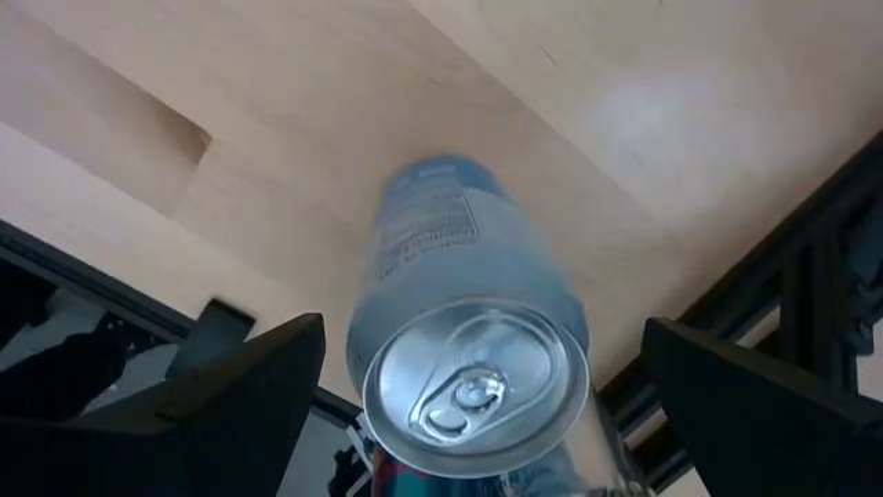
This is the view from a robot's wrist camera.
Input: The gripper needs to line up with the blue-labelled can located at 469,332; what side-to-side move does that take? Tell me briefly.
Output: Just about 0.4cm left.
